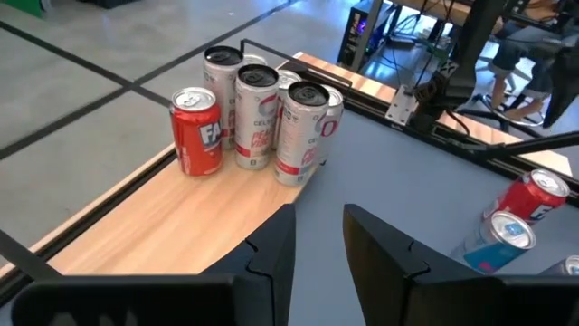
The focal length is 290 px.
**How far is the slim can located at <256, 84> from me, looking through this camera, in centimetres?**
38.5 cm

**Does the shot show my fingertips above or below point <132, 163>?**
below

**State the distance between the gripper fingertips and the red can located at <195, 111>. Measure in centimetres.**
32.0 cm

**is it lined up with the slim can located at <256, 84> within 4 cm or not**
no

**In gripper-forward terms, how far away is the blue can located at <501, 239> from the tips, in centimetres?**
20.3 cm

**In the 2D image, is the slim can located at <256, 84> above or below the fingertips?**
above

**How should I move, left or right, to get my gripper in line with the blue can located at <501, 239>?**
right

